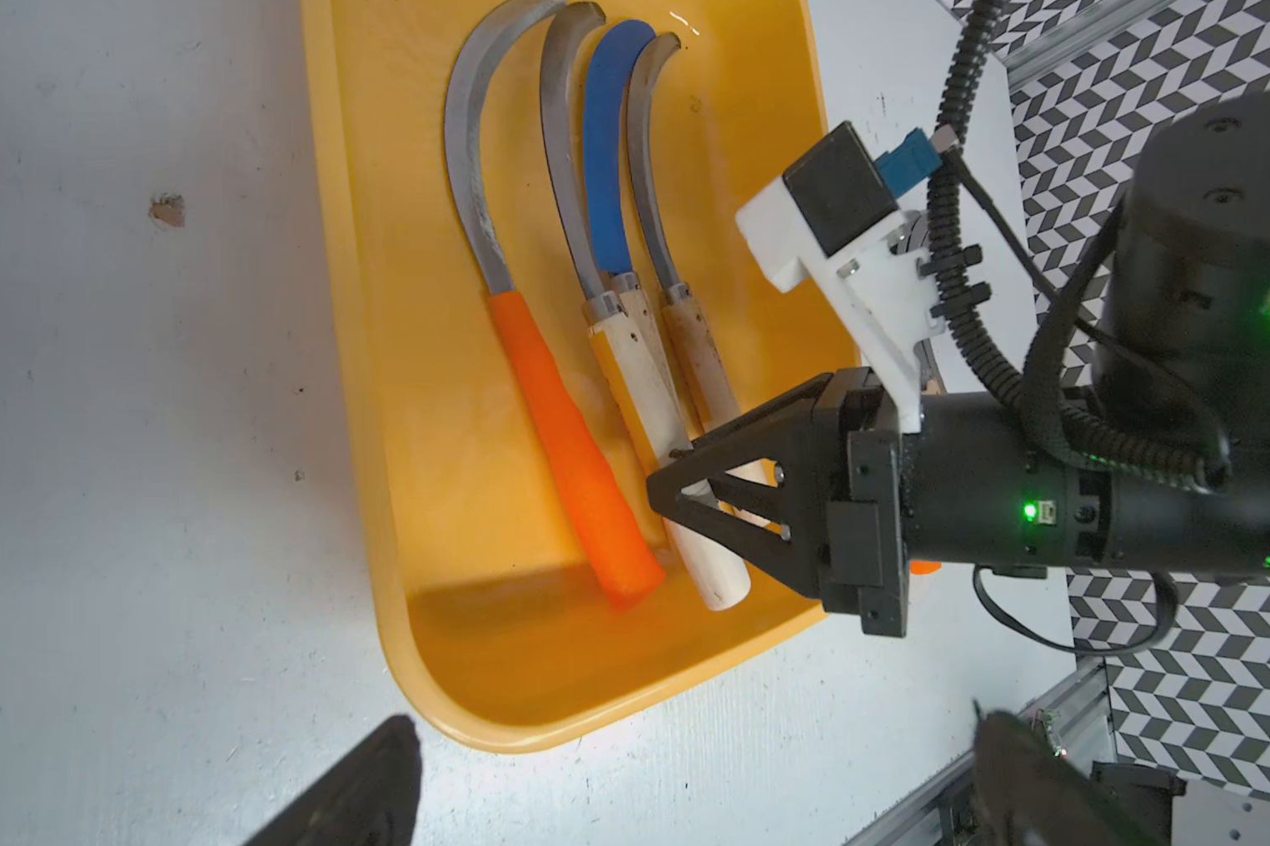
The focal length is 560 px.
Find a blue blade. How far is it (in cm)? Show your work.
Location: (619, 48)
Edge pixels: (600, 268), (623, 22)
Span in pixels = √((623 - 600)² + (268 - 22)²) = 247 px
Physical span ≈ 13.6 cm
Distance = focal length × physical span / span in pixels = 560 × 13.6 / 247 = 30.8 cm
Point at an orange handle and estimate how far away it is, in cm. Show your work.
Location: (625, 565)
Edge pixels: (490, 298), (642, 598)
Span in pixels = √((642 - 490)² + (598 - 298)²) = 336 px
Physical span ≈ 14.5 cm
Distance = focal length × physical span / span in pixels = 560 × 14.5 / 336 = 24.2 cm
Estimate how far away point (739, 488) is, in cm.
22.4
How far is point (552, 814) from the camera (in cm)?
25.0
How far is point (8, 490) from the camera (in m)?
0.162
